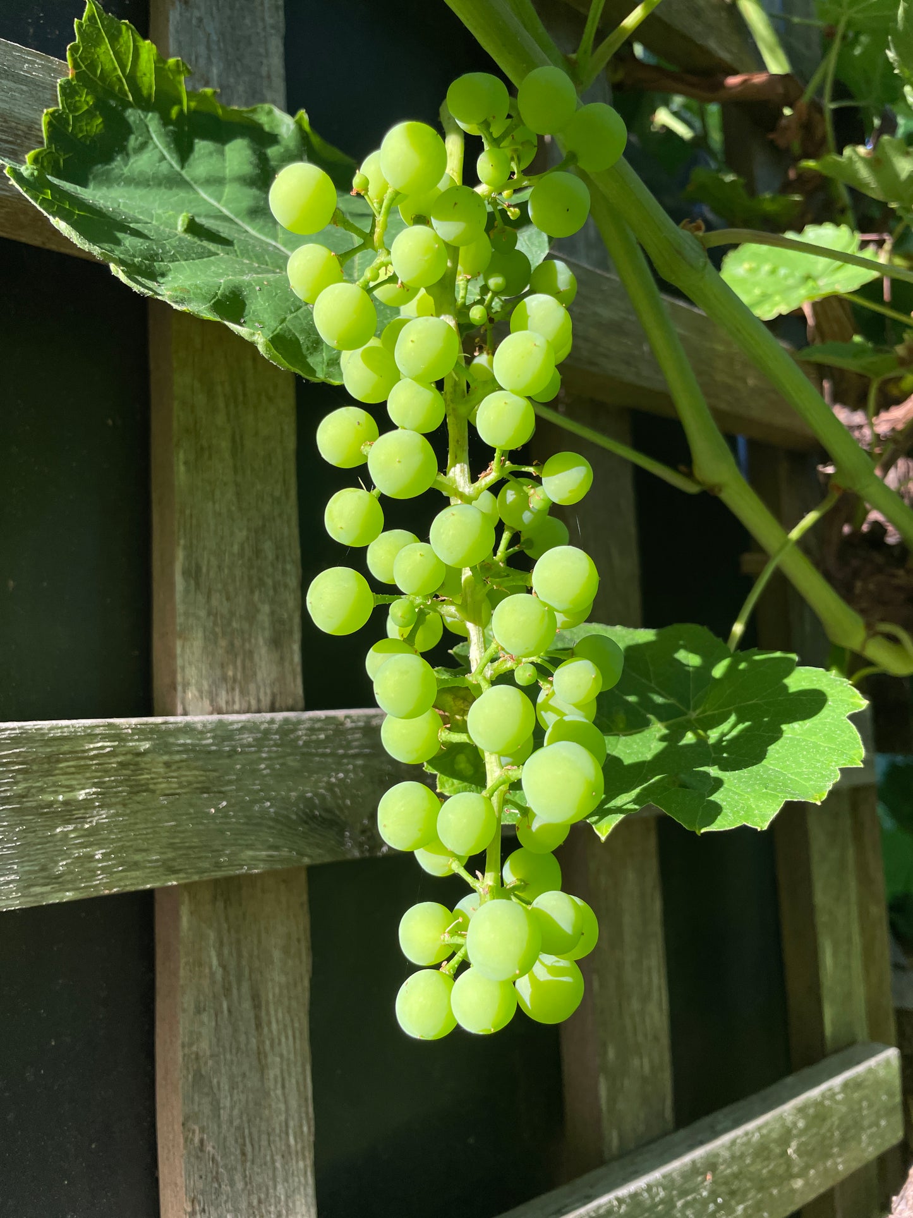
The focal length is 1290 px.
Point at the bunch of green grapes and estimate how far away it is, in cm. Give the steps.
Position in the image: (475, 528)
Opposite edges: (453, 89), (489, 1032)
Size in the image = sqrt((489 - 453)^2 + (1032 - 89)^2) = 944 px
Actual size: about 19.8 cm
Depth = focal length * actual size / size in the image = 1290 * 19.8 / 944 = 27.1 cm
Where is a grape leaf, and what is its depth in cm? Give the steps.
Position in the image: (717, 730)
Opposite edges: (596, 720), (861, 742)
Size in the image = sqrt((861 - 596)^2 + (742 - 720)^2) = 266 px
Actual size: about 7.1 cm
Depth = focal length * actual size / size in the image = 1290 * 7.1 / 266 = 34.4 cm
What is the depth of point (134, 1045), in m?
0.385
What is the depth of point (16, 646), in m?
0.375
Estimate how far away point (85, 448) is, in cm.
39.7
